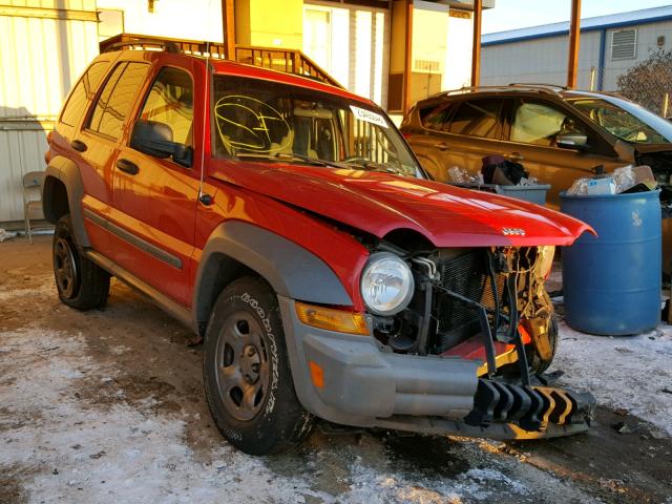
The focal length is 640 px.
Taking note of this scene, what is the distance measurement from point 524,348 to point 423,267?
36.7 inches

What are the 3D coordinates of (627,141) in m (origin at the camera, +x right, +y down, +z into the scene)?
(2.98, -1.13, 6.54)

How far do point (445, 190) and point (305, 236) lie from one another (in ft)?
3.54

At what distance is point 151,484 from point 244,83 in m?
2.30

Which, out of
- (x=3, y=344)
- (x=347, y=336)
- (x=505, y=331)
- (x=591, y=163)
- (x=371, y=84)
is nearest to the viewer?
(x=347, y=336)

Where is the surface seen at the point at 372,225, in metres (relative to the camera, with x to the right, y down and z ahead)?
(0.14, -0.11, 2.56)

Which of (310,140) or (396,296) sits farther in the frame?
(310,140)

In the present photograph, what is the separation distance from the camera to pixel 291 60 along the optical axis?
452 inches

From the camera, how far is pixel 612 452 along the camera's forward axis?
130 inches

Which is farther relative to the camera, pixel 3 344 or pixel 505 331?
pixel 3 344

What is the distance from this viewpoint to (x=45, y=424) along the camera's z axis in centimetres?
336

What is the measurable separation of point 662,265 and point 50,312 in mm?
5298

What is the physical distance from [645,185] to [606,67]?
26.5m

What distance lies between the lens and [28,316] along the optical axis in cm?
528

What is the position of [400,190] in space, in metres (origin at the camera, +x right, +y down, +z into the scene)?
(0.32, -0.31, 3.21)

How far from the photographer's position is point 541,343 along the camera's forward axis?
337cm

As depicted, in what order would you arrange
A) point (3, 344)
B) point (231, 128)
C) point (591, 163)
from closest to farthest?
point (231, 128)
point (3, 344)
point (591, 163)

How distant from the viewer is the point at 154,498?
271 centimetres

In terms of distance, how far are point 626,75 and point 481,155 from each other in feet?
66.5

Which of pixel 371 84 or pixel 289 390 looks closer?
pixel 289 390

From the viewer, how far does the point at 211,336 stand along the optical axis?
3191 millimetres

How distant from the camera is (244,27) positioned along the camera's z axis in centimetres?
1148

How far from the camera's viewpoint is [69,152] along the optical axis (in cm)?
498
